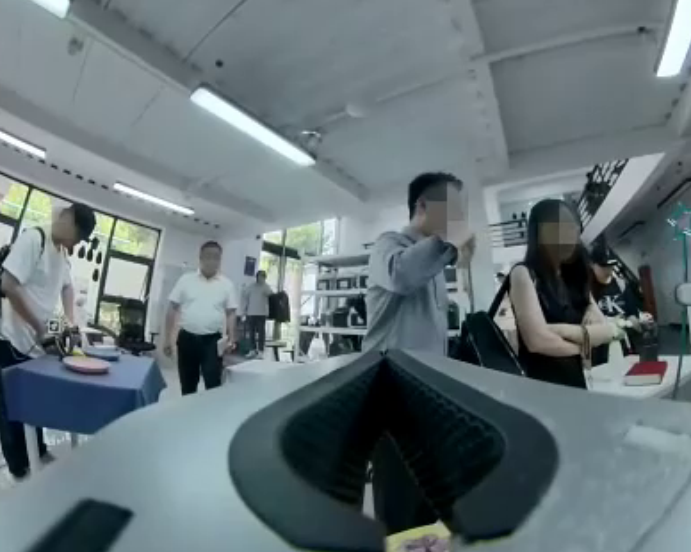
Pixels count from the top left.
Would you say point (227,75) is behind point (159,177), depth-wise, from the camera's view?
no

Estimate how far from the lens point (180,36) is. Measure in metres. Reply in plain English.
From where the picture was taken, point (180,36) is about 1.30 m away.

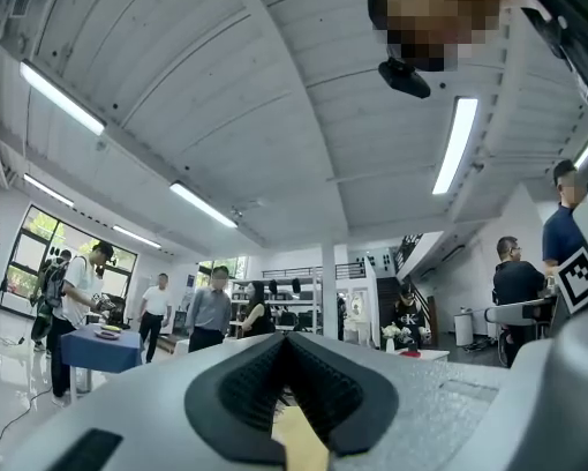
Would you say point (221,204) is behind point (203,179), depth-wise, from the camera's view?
yes

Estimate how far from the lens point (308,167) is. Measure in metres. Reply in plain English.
From where the picture was taken, point (308,167) is about 2.12 m away.

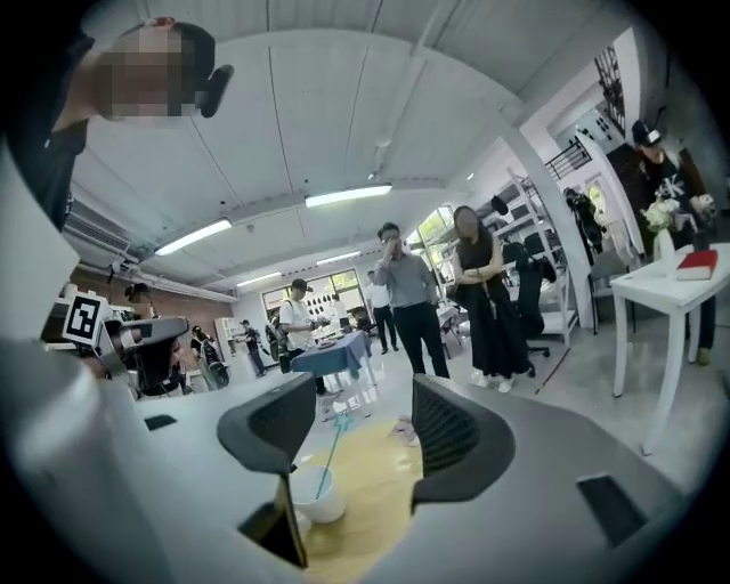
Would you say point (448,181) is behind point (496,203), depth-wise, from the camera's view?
yes

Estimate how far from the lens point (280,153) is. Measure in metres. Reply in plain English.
From where the picture was taken, point (280,153) is about 1.48 m away.

